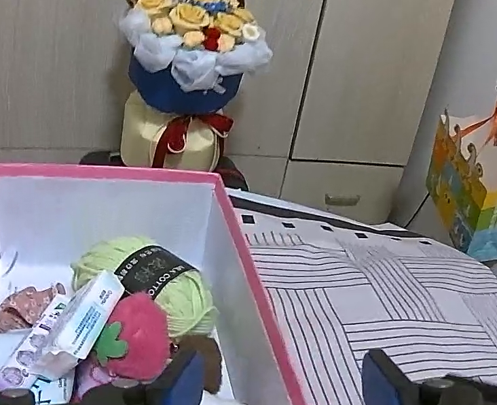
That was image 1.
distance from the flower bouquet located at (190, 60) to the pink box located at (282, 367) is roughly 0.597m
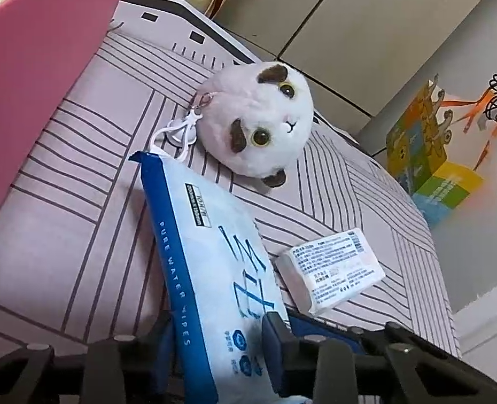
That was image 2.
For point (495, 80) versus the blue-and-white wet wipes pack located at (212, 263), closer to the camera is the blue-and-white wet wipes pack located at (212, 263).
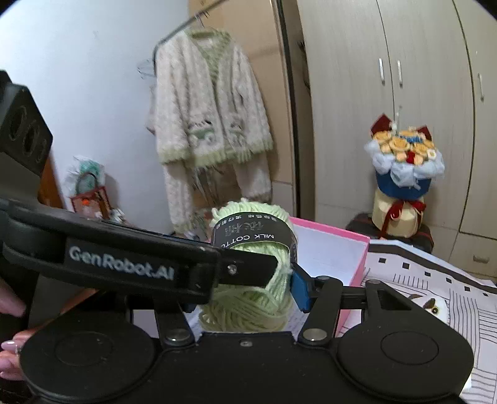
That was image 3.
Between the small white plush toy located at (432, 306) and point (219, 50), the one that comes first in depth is the small white plush toy located at (432, 306).
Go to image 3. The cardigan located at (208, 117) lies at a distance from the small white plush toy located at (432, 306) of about 0.961m.
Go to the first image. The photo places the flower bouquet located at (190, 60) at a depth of 0.770m.
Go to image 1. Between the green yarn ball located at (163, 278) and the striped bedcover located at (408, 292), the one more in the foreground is the green yarn ball.
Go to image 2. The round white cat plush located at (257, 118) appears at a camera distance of 0.226m.
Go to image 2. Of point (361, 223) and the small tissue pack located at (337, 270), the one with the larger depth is point (361, 223).
